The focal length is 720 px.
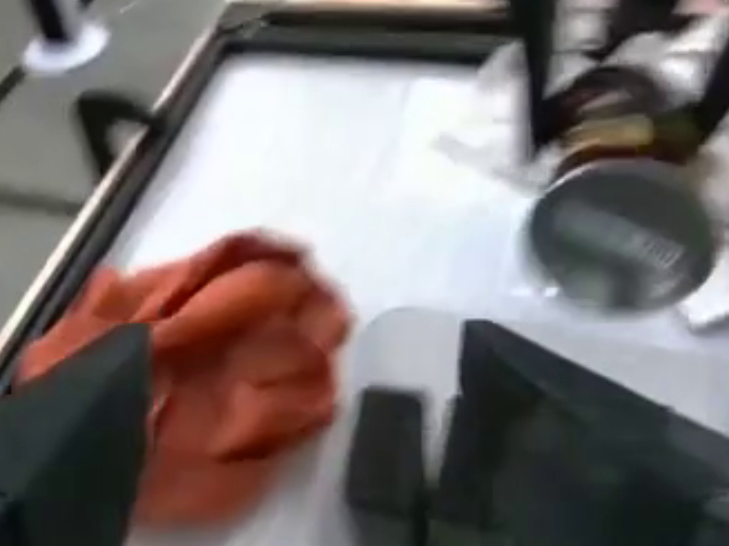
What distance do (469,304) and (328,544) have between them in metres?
0.176

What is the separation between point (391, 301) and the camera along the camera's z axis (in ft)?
1.561

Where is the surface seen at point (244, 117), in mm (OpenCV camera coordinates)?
(-106, -137, 619)

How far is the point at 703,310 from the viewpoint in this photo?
0.457m

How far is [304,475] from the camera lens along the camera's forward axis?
39.5cm

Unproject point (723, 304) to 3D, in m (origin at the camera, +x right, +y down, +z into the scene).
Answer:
(0.206, 0.017, 0.459)

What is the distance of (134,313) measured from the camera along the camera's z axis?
0.435 meters

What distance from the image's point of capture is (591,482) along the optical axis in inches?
3.10

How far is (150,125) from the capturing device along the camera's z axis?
1.894ft

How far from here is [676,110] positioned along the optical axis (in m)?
0.257

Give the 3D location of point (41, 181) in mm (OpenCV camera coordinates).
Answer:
(-917, -258, 1927)

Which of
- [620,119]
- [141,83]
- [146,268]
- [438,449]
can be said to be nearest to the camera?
[620,119]

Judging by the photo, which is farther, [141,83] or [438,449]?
[141,83]

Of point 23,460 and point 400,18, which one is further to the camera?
point 400,18

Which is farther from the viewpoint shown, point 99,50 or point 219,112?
point 99,50

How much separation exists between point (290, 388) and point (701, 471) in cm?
34.4

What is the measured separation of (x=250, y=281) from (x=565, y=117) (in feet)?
0.646

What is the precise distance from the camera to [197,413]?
0.378 meters

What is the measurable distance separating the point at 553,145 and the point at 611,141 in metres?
0.040

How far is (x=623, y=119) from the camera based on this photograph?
10.02 inches

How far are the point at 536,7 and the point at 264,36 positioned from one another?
0.473 meters

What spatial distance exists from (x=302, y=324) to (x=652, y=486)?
0.383m

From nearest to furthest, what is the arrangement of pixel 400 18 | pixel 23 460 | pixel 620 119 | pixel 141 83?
1. pixel 23 460
2. pixel 620 119
3. pixel 400 18
4. pixel 141 83
